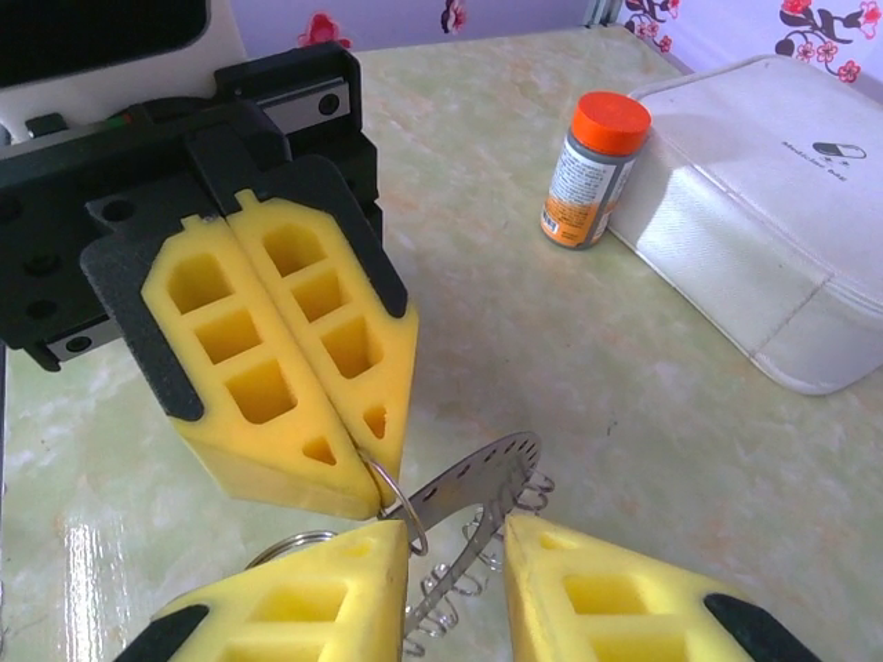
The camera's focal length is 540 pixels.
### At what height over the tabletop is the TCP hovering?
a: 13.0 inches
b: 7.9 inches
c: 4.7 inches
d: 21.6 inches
b

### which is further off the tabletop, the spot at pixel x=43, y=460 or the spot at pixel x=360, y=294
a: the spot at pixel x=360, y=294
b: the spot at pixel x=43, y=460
a

